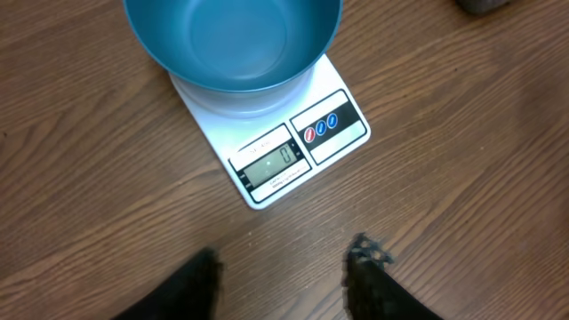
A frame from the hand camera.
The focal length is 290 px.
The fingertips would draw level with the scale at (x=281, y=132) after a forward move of 20.3 centimeters.
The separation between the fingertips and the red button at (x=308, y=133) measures 21.1 centimeters.
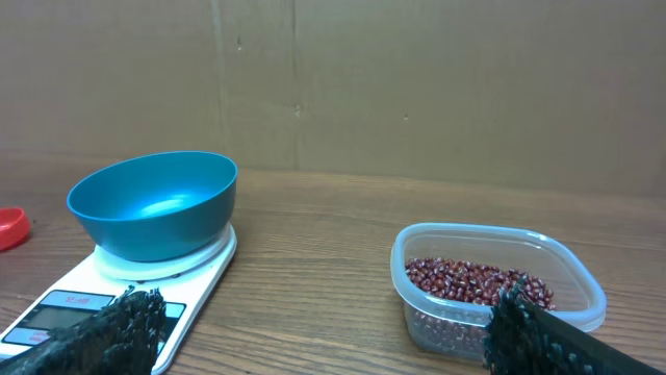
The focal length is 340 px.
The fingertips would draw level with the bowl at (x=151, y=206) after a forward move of 30.0 centimeters.
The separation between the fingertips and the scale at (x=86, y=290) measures 33.7 centimeters.
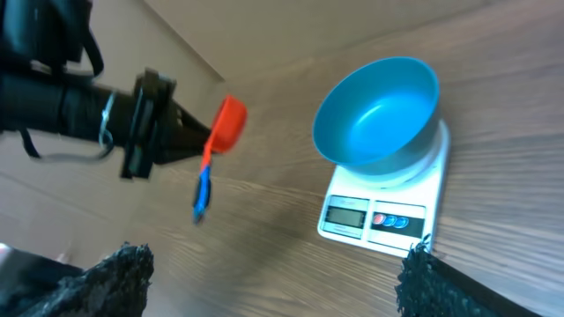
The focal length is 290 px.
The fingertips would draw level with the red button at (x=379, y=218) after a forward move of 22.8 centimeters.
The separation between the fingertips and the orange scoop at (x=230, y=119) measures 21.3 centimeters.
